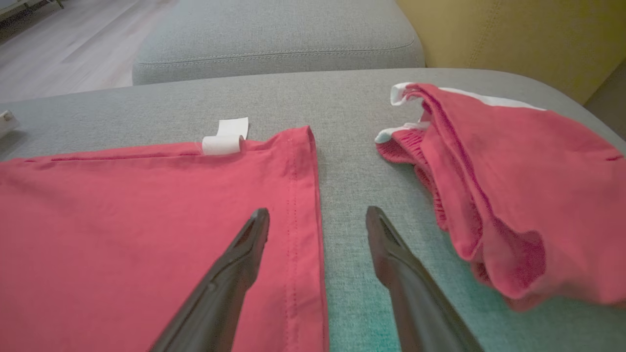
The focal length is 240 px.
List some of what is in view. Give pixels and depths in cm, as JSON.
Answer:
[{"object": "yellow panel", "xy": [513, 34], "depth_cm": 34.2}]

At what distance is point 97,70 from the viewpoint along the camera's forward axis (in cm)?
113.1

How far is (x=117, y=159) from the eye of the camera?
6.94 inches

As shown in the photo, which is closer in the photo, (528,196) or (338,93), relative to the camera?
(528,196)

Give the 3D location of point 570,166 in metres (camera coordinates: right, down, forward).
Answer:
(0.144, -0.016, 0.128)

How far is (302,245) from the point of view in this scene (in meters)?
0.13

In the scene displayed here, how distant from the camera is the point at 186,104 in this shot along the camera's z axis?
23.2 centimetres

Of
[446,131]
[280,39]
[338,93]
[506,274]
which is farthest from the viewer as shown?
[280,39]

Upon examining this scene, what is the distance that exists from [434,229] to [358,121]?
0.11 m

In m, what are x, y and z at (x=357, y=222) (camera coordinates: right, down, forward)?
(0.027, 0.017, 0.146)

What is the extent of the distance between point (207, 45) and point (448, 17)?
41.6 cm

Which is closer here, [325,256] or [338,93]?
[325,256]

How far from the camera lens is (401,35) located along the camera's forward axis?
0.42 meters

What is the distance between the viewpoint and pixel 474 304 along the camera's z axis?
11.9 cm

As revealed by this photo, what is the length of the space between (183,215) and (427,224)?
0.15 meters

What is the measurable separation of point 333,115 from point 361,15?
1.129 feet

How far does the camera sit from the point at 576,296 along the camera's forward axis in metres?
0.09

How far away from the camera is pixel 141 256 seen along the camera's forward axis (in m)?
0.13
